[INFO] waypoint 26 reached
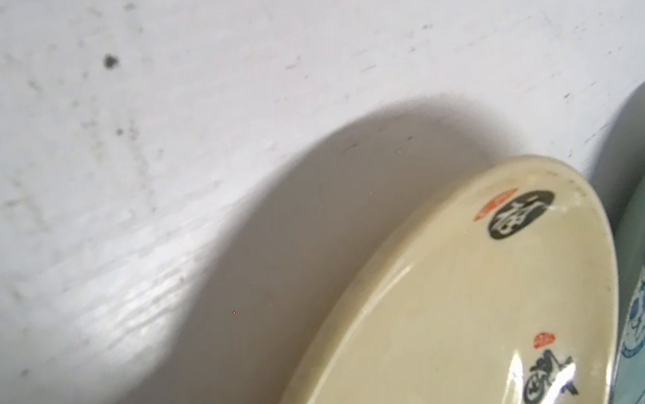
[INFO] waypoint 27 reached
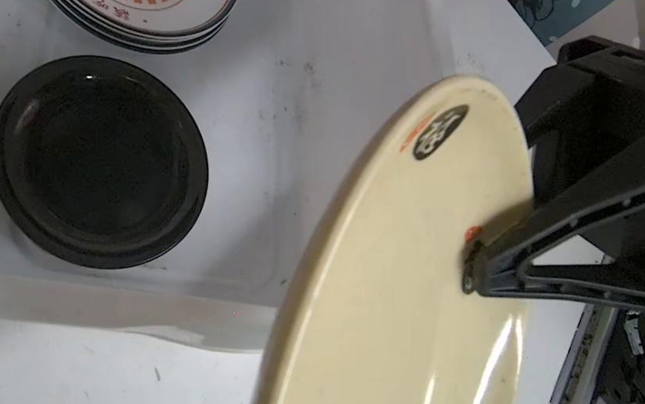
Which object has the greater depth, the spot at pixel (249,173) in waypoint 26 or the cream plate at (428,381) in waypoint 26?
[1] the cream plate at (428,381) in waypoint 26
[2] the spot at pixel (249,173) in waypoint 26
[1]
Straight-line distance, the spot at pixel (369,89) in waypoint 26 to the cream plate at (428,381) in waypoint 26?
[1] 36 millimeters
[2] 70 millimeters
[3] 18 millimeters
[2]
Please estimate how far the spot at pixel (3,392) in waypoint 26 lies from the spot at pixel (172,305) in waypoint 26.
26 millimeters
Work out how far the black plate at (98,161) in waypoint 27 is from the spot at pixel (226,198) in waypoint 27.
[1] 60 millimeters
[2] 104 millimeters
[2]
